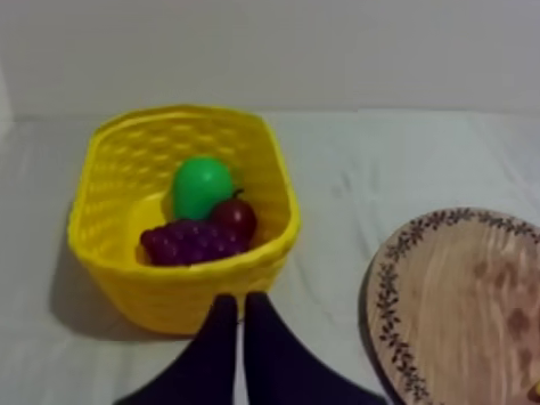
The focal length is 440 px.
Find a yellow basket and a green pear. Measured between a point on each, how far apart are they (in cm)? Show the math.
Yellow basket: pixel (133, 181), depth ≈ 49.8 cm
Green pear: pixel (202, 185), depth ≈ 46.0 cm
Difference in the image plane ≈ 8.1 cm
Depth difference = 49.8 − 46.0 = 3.8 cm
Straight-line distance = √(difference in the image plane² + depth difference²) = √(8.1² + 3.8²) = 8.9 cm
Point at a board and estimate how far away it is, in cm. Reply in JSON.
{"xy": [463, 285], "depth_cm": 40.0}
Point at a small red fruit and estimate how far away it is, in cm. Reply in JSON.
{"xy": [236, 218], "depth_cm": 43.2}
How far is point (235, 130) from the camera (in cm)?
47.8
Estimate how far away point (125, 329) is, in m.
0.389
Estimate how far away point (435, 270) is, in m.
0.418
